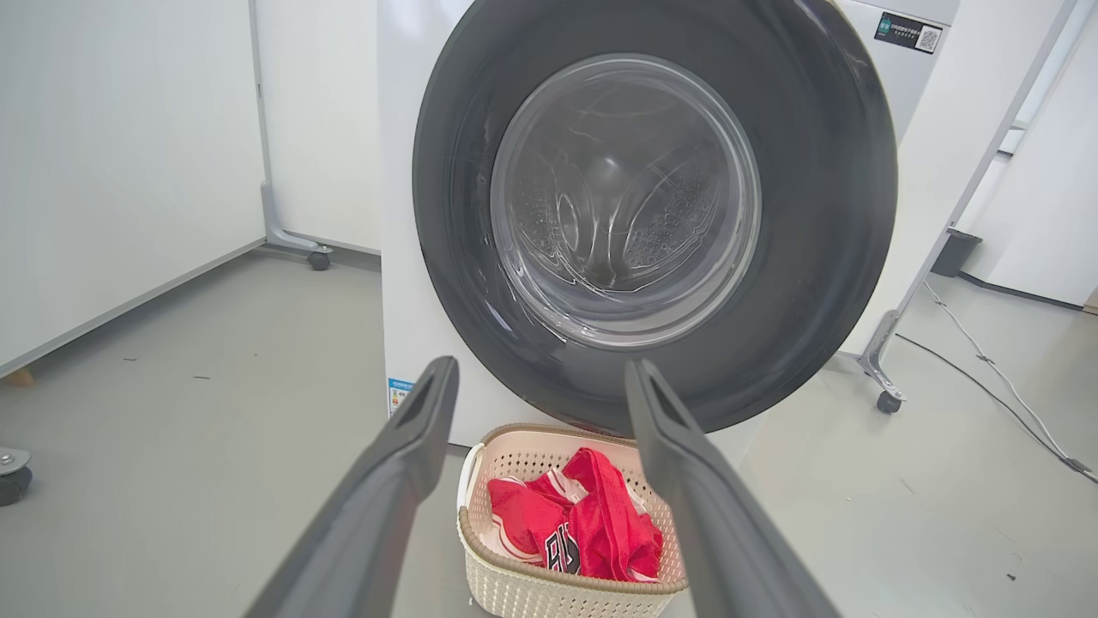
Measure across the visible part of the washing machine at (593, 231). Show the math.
Real size ≈ 56.8 cm
Opposite edges: (383, 231), (891, 231)
Size in pixels = 891 − 383 = 508 px
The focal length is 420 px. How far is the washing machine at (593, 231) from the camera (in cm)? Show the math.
Distance = focal length × real size ÷ size in pixels = 420 × 56.8 ÷ 508 = 47.0 cm
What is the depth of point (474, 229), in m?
0.554
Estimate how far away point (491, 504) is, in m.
0.581
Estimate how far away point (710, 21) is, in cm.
40.0
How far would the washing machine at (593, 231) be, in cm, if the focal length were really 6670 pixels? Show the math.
Distance = focal length × real size ÷ size in pixels = 6670 × 56.8 ÷ 508 = 745.8 cm
